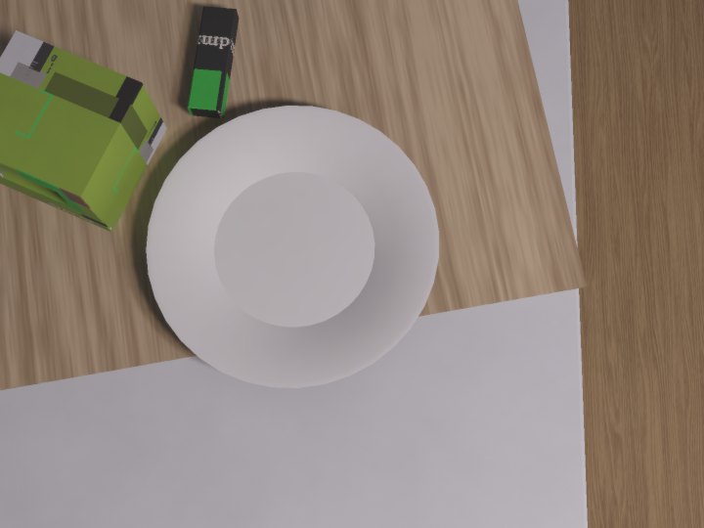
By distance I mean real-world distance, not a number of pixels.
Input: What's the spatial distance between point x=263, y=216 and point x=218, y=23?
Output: 5 in
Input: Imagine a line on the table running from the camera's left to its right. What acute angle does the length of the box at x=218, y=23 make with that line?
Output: 84°
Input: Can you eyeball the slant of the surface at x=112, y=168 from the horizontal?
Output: 90°
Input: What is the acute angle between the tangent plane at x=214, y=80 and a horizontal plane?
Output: 0°
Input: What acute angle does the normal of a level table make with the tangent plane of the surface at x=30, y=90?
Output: 90°
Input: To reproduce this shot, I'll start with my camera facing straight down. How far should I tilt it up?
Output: 15°
